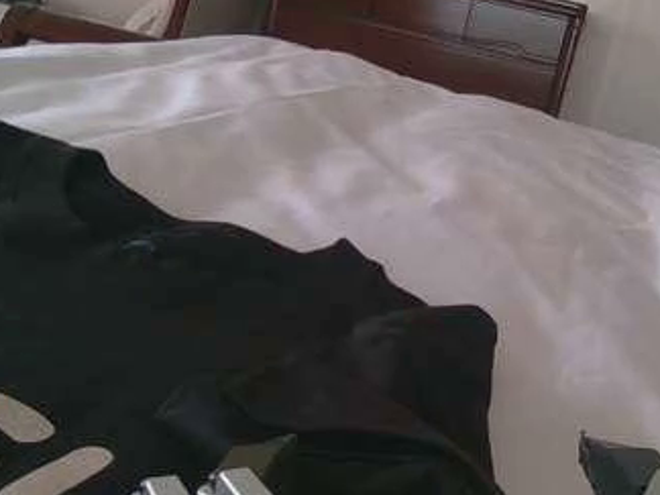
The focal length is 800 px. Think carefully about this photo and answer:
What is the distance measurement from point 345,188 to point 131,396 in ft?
1.063

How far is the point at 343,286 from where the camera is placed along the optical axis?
15.28 inches

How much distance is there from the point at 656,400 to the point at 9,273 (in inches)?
11.58

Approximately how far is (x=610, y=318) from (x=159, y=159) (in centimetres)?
30.1

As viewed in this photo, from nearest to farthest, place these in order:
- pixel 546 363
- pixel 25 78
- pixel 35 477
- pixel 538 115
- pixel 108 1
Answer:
pixel 35 477 < pixel 546 363 < pixel 25 78 < pixel 538 115 < pixel 108 1

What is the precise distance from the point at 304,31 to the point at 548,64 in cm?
92.3

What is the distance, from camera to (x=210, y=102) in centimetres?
74.5

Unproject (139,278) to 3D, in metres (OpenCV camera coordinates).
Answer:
(-0.082, 0.014, 0.355)

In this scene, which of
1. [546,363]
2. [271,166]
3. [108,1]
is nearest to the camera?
[546,363]

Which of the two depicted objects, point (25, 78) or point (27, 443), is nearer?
point (27, 443)

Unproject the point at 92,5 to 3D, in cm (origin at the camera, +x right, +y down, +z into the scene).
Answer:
(-104.7, -107.7, 368.7)

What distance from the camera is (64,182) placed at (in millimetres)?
430

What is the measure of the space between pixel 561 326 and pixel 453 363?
131 millimetres

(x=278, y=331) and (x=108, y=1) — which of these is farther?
(x=108, y=1)

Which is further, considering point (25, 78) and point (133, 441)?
point (25, 78)

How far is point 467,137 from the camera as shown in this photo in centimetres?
87.9

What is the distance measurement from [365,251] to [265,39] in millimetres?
1151

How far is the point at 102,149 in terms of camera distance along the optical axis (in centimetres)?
51.7

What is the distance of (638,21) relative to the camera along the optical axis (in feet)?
10.235

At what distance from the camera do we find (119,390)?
0.895ft

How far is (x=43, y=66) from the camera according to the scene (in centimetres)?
80.2

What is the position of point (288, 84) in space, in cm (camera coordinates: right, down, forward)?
(-4.7, -18.9, 94.2)

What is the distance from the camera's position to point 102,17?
3.665 meters
